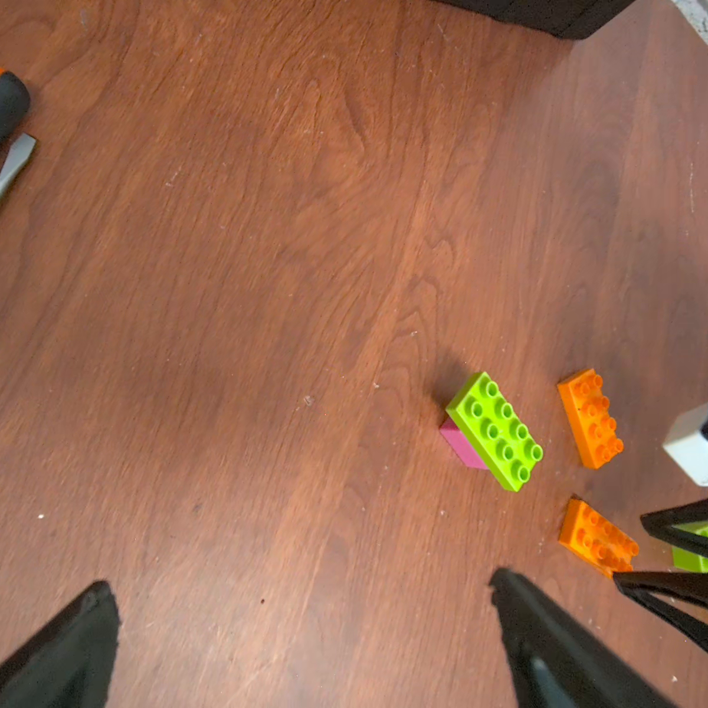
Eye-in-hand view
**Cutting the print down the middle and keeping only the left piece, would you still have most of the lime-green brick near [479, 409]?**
no

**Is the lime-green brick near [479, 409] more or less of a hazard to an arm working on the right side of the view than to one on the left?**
more

